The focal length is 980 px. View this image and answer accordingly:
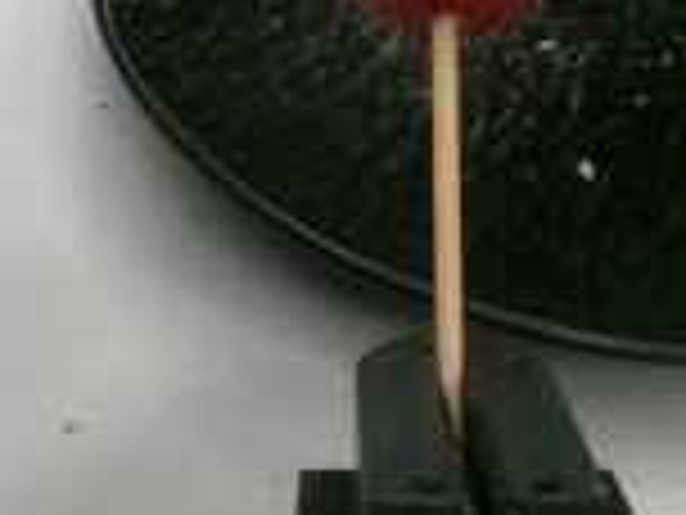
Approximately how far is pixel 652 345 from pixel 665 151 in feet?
0.212

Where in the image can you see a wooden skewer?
[440,178]

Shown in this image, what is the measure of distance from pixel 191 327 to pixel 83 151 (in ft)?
0.160

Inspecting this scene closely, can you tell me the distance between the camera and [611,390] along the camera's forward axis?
6.78 inches

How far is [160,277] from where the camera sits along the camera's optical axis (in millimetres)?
178

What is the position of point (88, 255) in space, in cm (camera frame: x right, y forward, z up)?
(-4.7, 18.0, 0.0)

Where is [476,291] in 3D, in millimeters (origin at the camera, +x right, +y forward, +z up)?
(21, 155, -6)

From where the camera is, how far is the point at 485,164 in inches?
7.54

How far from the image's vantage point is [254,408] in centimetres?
16.2

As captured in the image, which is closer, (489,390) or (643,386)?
(489,390)

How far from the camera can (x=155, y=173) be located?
0.195 meters

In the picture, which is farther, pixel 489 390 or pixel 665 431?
pixel 665 431

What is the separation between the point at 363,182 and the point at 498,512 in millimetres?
109

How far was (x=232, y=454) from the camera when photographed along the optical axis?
0.156 metres

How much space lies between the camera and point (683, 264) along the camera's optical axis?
0.174 m

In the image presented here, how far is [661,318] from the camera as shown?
15.7cm

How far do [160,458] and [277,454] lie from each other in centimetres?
1.9
